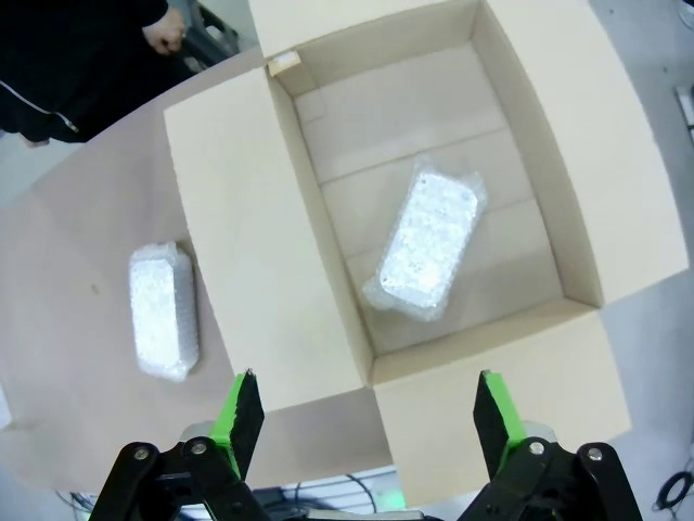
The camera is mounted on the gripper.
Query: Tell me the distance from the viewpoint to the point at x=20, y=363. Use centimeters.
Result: ~58.2 cm.
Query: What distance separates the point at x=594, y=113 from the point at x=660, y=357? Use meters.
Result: ~1.442 m.
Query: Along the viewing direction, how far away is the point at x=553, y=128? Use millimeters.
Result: ~332 mm.
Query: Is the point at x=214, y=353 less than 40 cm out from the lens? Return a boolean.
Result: False
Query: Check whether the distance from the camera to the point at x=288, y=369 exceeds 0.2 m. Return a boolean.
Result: True
